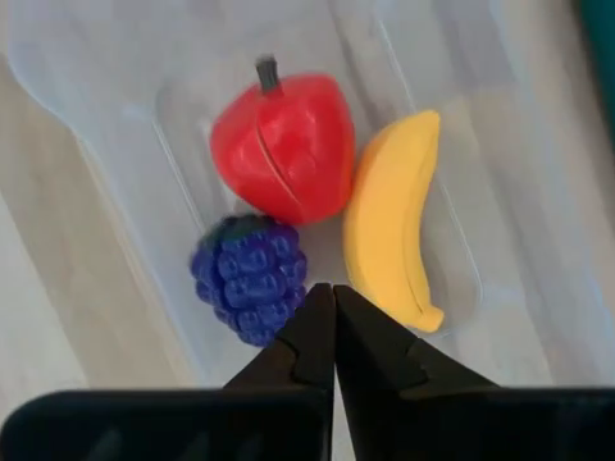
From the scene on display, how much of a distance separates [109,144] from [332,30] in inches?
4.84

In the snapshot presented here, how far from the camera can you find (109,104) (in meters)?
0.203

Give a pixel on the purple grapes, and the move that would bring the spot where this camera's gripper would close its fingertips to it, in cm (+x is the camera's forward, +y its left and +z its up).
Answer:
(251, 274), offset (5.7, 3.0, 0.2)

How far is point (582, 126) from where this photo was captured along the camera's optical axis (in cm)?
20.0

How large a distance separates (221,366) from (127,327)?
5.4 cm

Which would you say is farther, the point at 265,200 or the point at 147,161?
the point at 147,161

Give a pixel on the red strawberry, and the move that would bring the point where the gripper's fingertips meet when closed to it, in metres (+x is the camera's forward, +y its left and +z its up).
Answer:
(282, 147), offset (0.045, 0.017, 0.051)

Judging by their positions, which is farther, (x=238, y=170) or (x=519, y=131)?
(x=519, y=131)

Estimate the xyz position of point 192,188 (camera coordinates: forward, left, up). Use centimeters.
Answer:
(20.8, 5.8, 2.1)

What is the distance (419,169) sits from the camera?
0.175 meters

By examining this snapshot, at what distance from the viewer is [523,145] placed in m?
0.202

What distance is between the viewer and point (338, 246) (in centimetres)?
20.9

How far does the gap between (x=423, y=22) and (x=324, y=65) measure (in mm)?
50

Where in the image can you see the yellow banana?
(391,223)

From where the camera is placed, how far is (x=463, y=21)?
0.639 feet

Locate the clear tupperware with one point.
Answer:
(78, 76)

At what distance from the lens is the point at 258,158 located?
6.10 inches

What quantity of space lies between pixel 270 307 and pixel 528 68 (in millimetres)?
163

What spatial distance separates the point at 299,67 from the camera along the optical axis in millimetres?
199

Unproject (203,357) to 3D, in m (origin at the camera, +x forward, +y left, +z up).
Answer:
(0.220, 0.056, -0.068)
